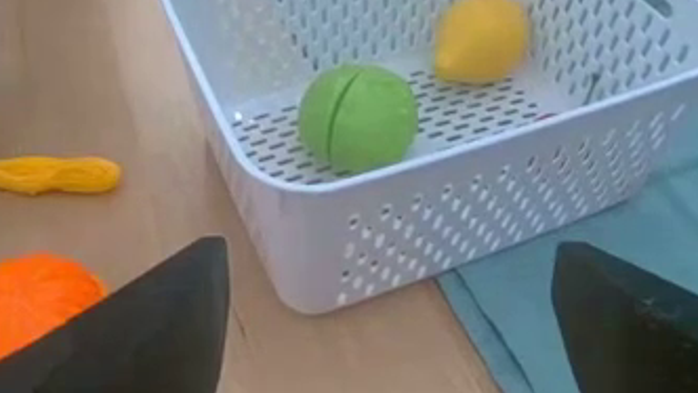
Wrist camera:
Measured from the camera, the closer of the surface at x=482, y=91 and the surface at x=425, y=209 is the surface at x=425, y=209.
Of the surface at x=612, y=112 and the surface at x=680, y=59, the camera is farther from the surface at x=680, y=59.
From the viewpoint of this photo, the surface at x=51, y=158 is 30.3 centimeters away.
The distance of the surface at x=482, y=91 from the surface at x=425, y=209 is about 14.4 centimeters.
Between the surface at x=198, y=177 and the surface at x=299, y=379, the one lying at greater depth is the surface at x=198, y=177.
Between the surface at x=680, y=59 and the surface at x=51, y=158, the distance is 27.3 centimeters.
The real-world distance between the surface at x=612, y=112 and the surface at x=198, y=177 is approximately 17.9 centimeters.
